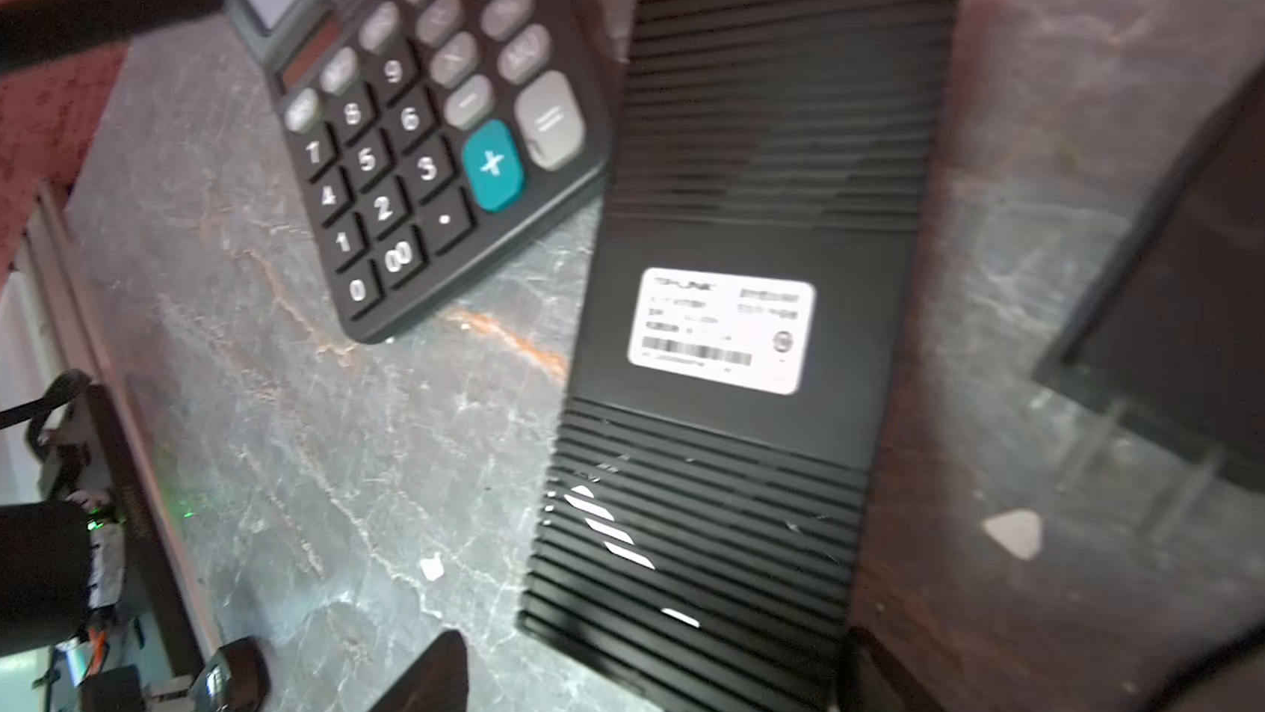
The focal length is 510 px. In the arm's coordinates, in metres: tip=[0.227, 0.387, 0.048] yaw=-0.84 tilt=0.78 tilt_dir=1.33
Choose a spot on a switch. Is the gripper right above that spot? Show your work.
Switch: pixel (720, 435)
Going straight down, the gripper lands at: (653, 651)
Offset right in the image ≈ 0.014 m
Offset up in the image ≈ 0.040 m
Image right, in the arm's axes = (cos(yaw), sin(yaw)) = (cos(-0.84), sin(-0.84)) = (0.667, -0.745)
Image up, in the arm's axes = (-sin(yaw), cos(yaw)) = (0.745, 0.667)
Move = offset right * image right + offset up * image up = 0.014 * (0.667, -0.745) + 0.040 * (0.745, 0.667) = (0.039, 0.016) m
New position = tip + move = (0.227, 0.387) + (0.039, 0.016) = (0.266, 0.403) m
Length of the move = sqrt(0.039^2 + 0.016^2) = 0.042 m
Lined up (within 0.02 m)? 0.042 >= 0.02, so no
